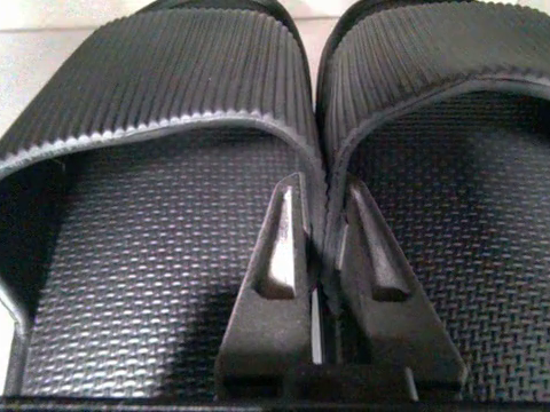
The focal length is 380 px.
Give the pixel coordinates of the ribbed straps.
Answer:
(157,103)

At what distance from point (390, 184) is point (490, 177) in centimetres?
4.6

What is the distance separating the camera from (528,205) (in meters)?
0.16

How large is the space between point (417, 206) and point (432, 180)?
0.050 ft

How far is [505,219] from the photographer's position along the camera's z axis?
154 millimetres

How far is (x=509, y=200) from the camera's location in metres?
0.16

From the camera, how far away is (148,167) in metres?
0.17

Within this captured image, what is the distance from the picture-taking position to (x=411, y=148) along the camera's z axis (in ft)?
0.56

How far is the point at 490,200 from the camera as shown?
15.8 cm

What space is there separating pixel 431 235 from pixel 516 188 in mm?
47

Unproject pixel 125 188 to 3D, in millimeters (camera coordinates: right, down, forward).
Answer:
(-65, -8, 166)

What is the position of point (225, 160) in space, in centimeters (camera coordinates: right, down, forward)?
(-2.2, -2.0, 16.9)

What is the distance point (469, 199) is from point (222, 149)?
0.11 metres

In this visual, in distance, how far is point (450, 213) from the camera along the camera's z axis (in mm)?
156

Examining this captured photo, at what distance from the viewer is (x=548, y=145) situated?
16.5 centimetres
